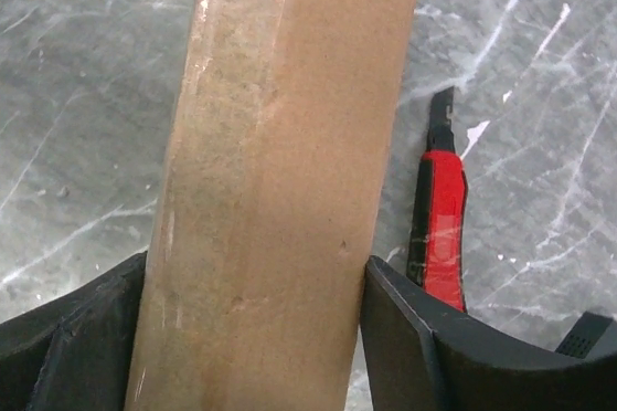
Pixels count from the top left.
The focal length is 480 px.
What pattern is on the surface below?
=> White marble-like veins
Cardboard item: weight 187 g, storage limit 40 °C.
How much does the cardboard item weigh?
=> The cardboard item weighs 187 g.
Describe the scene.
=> A brown cardboard item with clear tape on it sits between two black gripper fingers. Beneath is a grey, white-veined surface, with a red and black handheld tool lying to the right.
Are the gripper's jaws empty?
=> No, there is a brown cardboard item between them.
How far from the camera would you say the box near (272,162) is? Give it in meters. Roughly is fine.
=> 0.12
